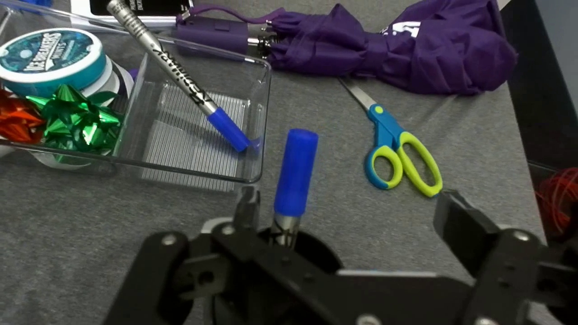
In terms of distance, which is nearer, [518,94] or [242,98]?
[242,98]

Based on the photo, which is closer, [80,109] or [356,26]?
[80,109]

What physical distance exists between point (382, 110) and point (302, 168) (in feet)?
0.882

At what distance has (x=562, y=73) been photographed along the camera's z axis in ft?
5.975

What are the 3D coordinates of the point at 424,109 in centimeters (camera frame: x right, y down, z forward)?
(17.7, -7.2, 43.2)

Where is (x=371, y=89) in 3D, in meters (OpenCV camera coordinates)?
(0.106, -0.095, 0.421)

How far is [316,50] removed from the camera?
0.362m

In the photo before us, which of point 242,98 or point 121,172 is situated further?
point 242,98

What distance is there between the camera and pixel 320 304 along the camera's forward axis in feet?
0.241

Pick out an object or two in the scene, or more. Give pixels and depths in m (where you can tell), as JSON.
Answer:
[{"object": "purple umbrella", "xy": [325, 44], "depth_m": 0.370}, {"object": "mint tin", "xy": [49, 56], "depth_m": 0.258}, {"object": "clear box", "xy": [207, 141]}, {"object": "blue cap", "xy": [295, 171], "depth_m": 0.158}]

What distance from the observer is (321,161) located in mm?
352

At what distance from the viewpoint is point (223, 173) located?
0.315 meters

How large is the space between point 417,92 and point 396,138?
9.4cm

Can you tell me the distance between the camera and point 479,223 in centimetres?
12.6

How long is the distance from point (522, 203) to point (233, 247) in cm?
43.1

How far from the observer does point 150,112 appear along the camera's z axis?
1.053 feet

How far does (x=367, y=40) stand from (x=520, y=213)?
0.278 metres

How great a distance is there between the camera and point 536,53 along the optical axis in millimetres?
1925
